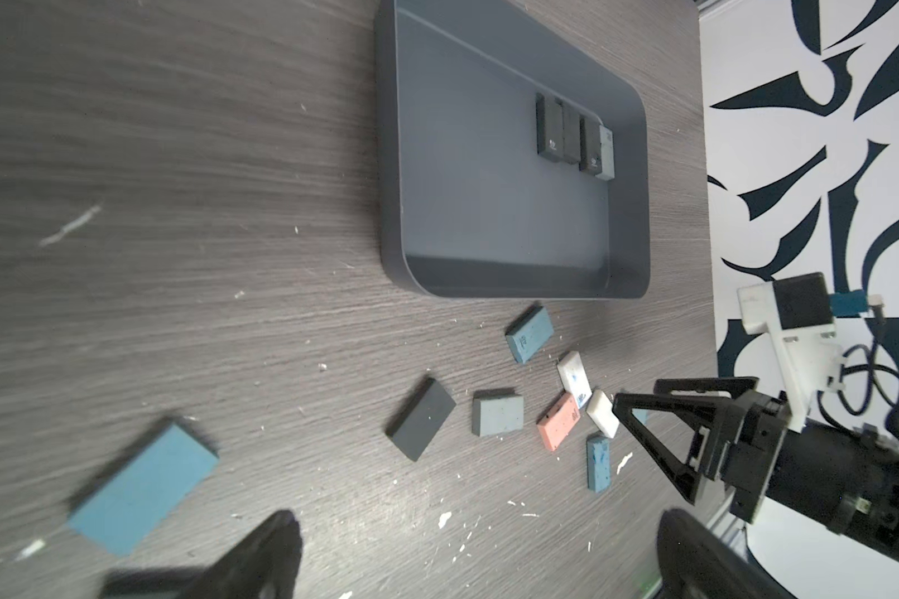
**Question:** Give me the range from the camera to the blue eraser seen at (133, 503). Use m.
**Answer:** 0.15 meters

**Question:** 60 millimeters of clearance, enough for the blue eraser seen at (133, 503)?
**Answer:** yep

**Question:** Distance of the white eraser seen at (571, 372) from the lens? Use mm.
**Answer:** 340 millimeters

